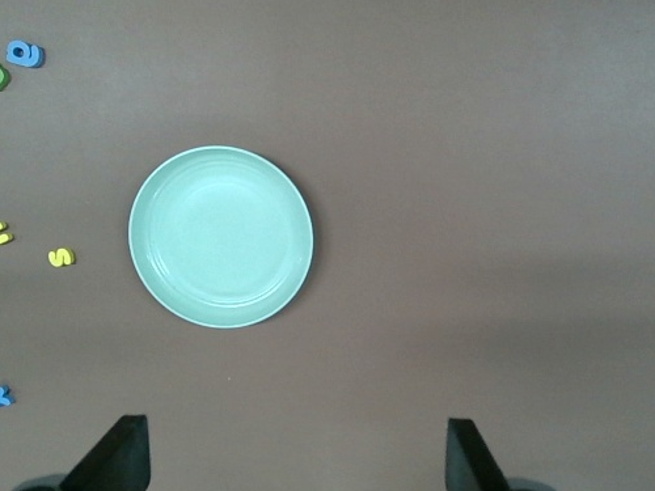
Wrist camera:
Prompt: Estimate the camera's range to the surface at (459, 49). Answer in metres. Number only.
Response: 0.525

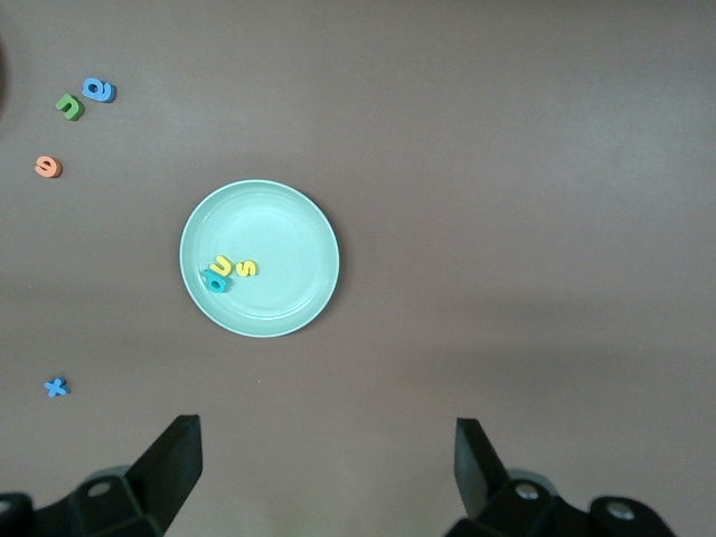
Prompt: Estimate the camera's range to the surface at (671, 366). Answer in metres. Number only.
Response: 0.586

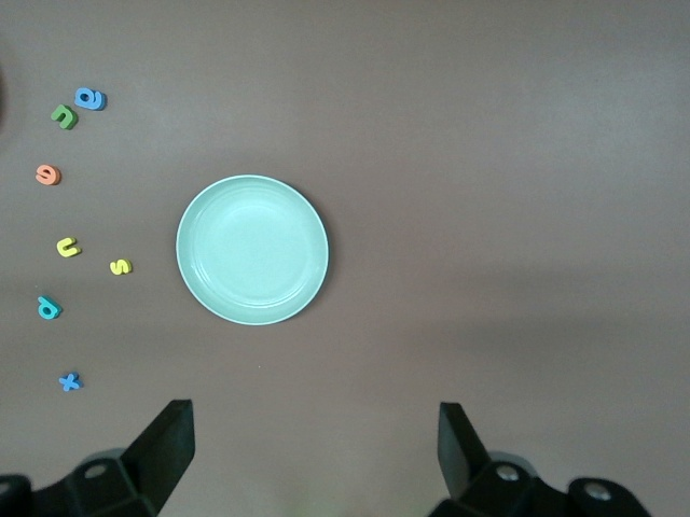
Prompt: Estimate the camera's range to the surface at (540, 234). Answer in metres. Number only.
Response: 0.556

